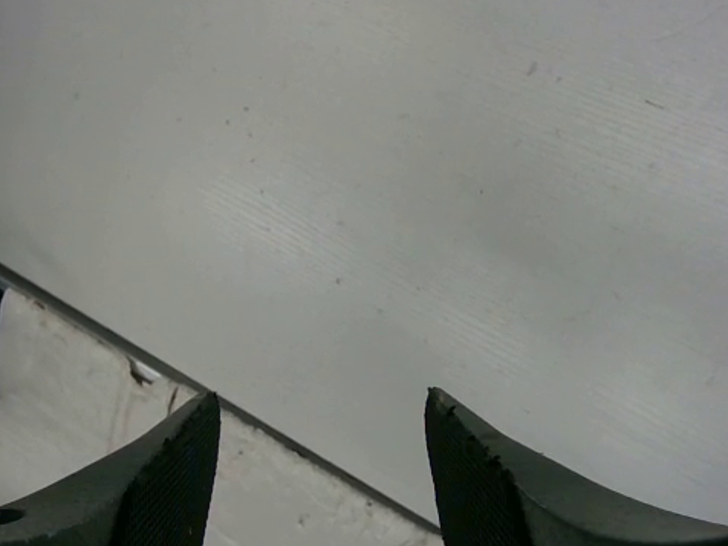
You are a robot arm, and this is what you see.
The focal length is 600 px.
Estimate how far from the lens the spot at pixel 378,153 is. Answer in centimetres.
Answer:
Approx. 36.2cm
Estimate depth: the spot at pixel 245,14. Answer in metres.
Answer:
Approx. 0.377m
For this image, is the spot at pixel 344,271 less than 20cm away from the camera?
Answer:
No
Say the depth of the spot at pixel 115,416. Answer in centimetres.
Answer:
Approx. 43.9cm
